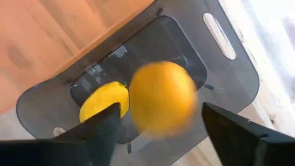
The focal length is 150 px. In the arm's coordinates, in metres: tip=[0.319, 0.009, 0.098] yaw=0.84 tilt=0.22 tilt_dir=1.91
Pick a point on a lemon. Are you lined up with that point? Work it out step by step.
Lemon: at (162, 99)
Going straight down, the gripper lands at: (162, 103)
Offset right in the picture ≈ 0.001 m
Offset up in the picture ≈ 0.003 m
Picture right, in the arm's axes = (cos(yaw), sin(yaw)) = (cos(0.84), sin(0.84)) = (0.667, 0.745)
Picture up, in the arm's axes = (-sin(yaw), cos(yaw)) = (-0.745, 0.667)
Move = offset right * picture right + offset up * picture up = 0.001 * (0.667, 0.745) + 0.003 * (-0.745, 0.667) = (-0.002, 0.003) m
New position = tip + move = (0.319, 0.009) + (-0.002, 0.003) = (0.317, 0.012) m
Length of the move = sqrt((-0.002)^2 + 0.003^2) = 0.004 m
Lined up (within 0.02 m)? 0.004 < 0.02, so yes
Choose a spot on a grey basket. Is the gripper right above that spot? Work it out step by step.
Grey basket: at (230, 79)
Going straight down, the gripper lands at: (162, 103)
Offset right in the picture ≈ 0.126 m
Offset up in the picture ≈ 0.004 m
Picture right, in the arm's axes = (cos(yaw), sin(yaw)) = (cos(0.84), sin(0.84)) = (0.667, 0.745)
Picture up, in the arm's axes = (-sin(yaw), cos(yaw)) = (-0.745, 0.667)
Move = offset right * picture right + offset up * picture up = 0.126 * (0.667, 0.745) + 0.004 * (-0.745, 0.667) = (0.081, 0.097) m
New position = tip + move = (0.319, 0.009) + (0.081, 0.097) = (0.400, 0.106) m
Length of the move = sqrt(0.081^2 + 0.097^2) = 0.126 m
Lined up (within 0.02 m)? 0.126 >= 0.02, so no
